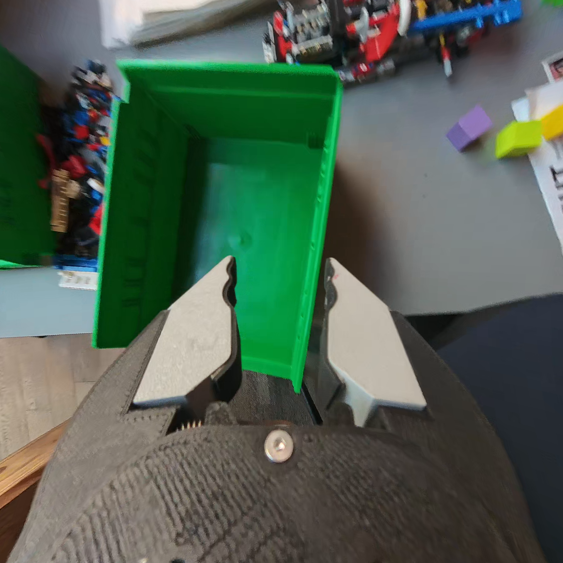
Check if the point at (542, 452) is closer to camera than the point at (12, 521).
Yes
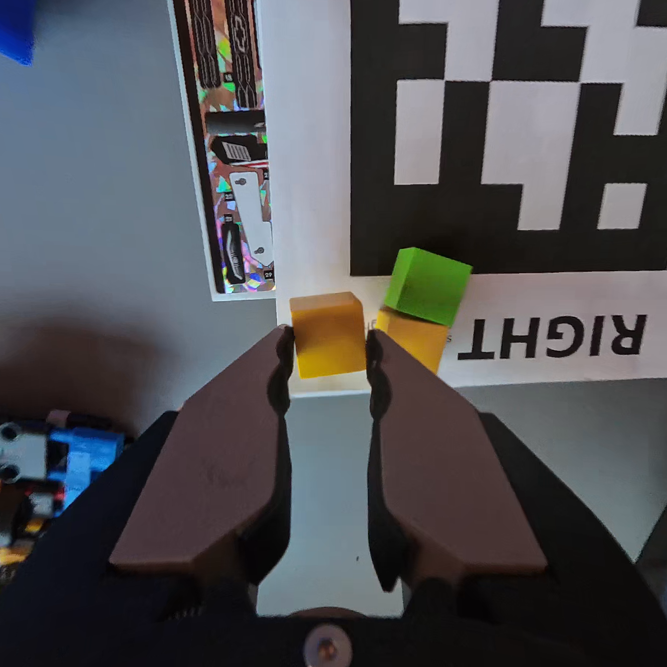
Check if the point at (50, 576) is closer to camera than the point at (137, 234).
Yes
